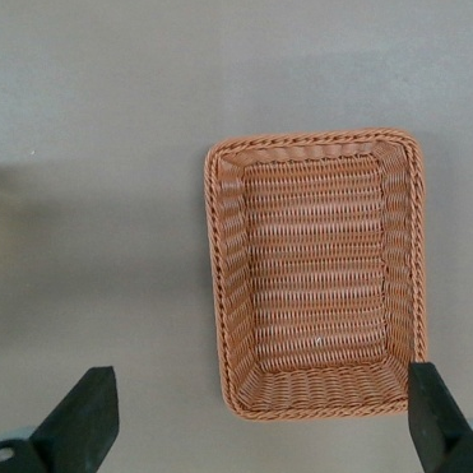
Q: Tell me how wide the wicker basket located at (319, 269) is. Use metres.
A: 0.242
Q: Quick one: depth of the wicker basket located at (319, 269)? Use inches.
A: 24.4
